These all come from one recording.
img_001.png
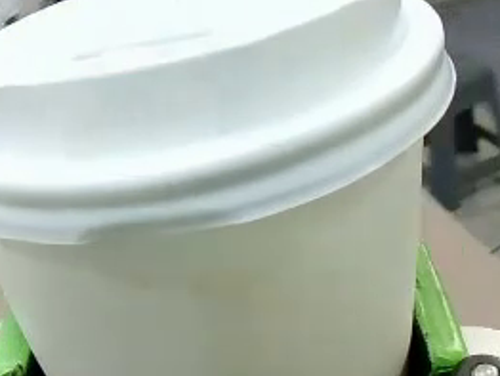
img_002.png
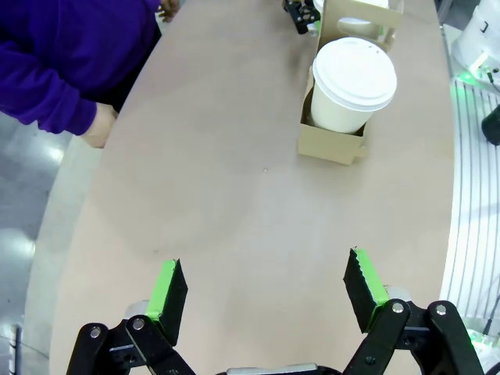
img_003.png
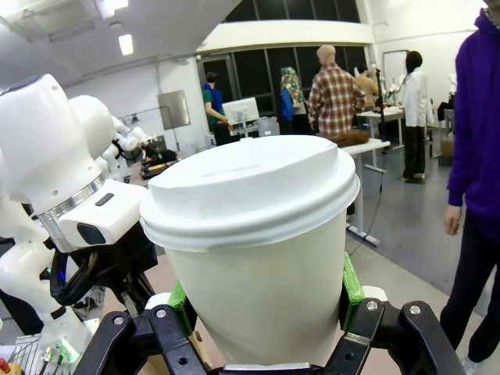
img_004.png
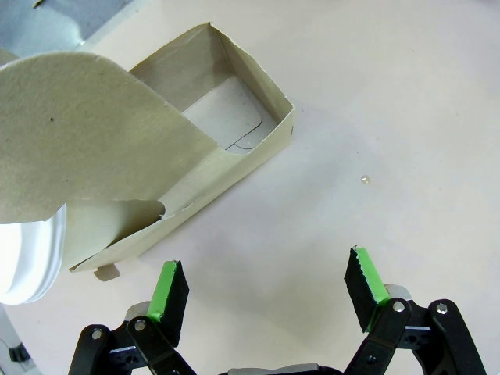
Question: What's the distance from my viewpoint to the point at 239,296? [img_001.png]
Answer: Looks like 3.3 inches.

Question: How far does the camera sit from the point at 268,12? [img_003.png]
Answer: Its depth is about 229.2 inches.

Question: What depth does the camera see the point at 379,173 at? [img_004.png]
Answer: Somewhere near 8.9 inches.

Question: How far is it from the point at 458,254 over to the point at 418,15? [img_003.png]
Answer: Around 211.7 inches.

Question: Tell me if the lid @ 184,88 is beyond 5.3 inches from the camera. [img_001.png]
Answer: no

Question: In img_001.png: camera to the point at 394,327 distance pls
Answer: It's 4.1 inches away.

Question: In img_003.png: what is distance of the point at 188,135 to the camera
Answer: It's about 243.7 inches away.

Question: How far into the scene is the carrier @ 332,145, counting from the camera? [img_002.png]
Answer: Estimated at 14.3 inches.

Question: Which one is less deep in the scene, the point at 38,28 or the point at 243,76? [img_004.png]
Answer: the point at 243,76

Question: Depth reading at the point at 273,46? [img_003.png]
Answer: Estimated at 244.7 inches.

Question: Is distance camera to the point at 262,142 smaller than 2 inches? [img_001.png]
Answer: no

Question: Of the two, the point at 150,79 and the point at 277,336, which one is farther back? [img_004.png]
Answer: Probably the point at 277,336.

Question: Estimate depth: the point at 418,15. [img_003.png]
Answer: Depth: 175.2 inches.

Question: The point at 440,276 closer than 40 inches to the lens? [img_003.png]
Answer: no

